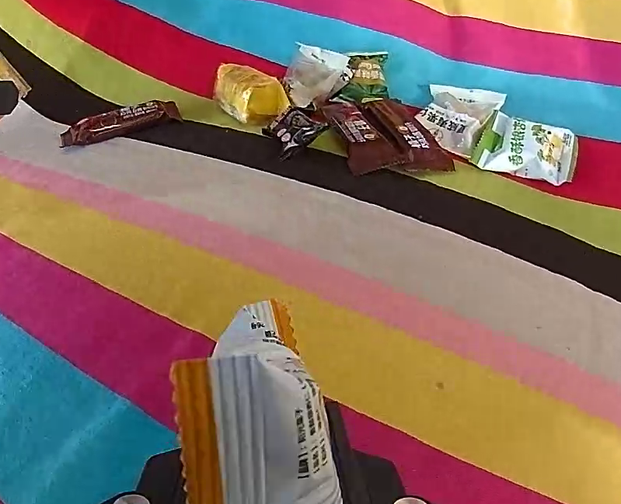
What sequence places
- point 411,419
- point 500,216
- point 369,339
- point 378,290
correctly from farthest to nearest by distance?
point 500,216, point 378,290, point 369,339, point 411,419

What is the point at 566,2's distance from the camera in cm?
33.6

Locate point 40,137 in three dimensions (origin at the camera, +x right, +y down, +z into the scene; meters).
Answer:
(-0.226, -0.103, 0.353)

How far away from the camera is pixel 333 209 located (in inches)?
10.71

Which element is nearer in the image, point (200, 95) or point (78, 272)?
point (78, 272)

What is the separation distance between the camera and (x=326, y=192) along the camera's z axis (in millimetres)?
286

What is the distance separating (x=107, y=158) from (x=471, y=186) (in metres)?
0.25

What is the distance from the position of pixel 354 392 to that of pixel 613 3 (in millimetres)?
395

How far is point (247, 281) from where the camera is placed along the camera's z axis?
0.736 ft

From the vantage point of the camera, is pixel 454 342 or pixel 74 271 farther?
pixel 74 271

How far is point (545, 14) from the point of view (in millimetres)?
348

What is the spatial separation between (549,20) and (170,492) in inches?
17.20

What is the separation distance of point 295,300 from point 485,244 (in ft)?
0.37

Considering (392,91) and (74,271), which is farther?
(392,91)

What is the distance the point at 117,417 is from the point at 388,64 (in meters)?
0.36

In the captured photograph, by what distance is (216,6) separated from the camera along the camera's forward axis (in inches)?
17.39

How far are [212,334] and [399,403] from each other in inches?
3.26

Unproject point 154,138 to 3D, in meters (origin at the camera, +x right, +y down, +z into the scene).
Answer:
(-0.116, -0.088, 0.342)

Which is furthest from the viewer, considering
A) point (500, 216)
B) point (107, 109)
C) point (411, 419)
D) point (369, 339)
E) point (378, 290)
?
point (107, 109)

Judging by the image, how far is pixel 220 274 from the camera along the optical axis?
0.748 ft

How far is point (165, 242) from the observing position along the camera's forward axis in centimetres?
24.6

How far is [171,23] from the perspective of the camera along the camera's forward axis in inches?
17.09

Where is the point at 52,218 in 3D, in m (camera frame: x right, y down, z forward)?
(-0.156, -0.023, 0.263)
